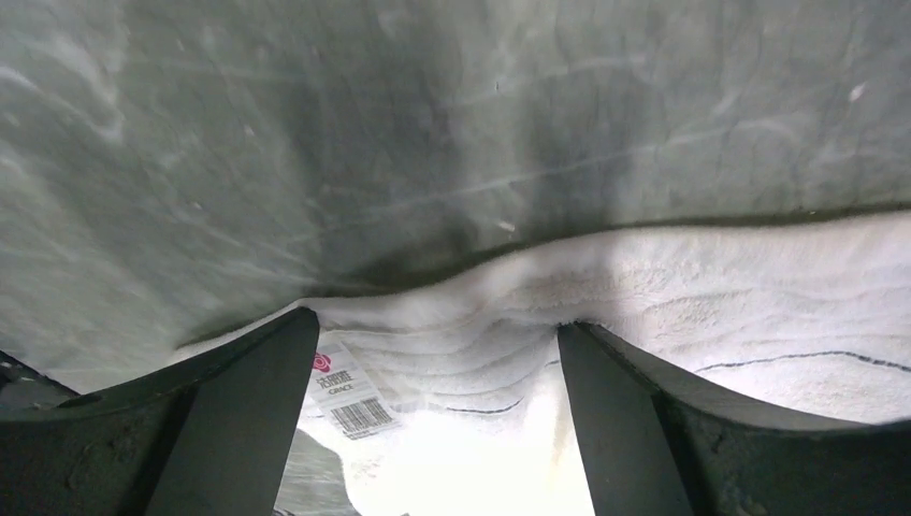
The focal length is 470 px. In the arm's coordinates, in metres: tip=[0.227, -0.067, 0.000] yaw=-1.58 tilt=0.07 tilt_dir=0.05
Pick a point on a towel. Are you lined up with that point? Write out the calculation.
Towel: pixel (769, 306)
Spot straight below the gripper: (435, 315)
Offset right in the image ≈ 0.098 m
Offset up in the image ≈ 0.015 m
Image right, in the arm's axes = (cos(yaw), sin(yaw)) = (cos(-1.58), sin(-1.58)) = (-0.009, -1.000)
Image up, in the arm's axes = (-sin(yaw), cos(yaw)) = (1.000, -0.009)
Move = offset right · image right + offset up · image up = 0.098 · (-0.009, -1.000) + 0.015 · (1.000, -0.009) = (0.014, -0.098) m
Target = tip + move = (0.227, -0.067) + (0.014, -0.098) = (0.241, -0.165) m
Distance to move = √(0.014² + (-0.098)²) = 0.099 m
Lined up (within 0.02 m)? 0.099 ≥ 0.02, so no
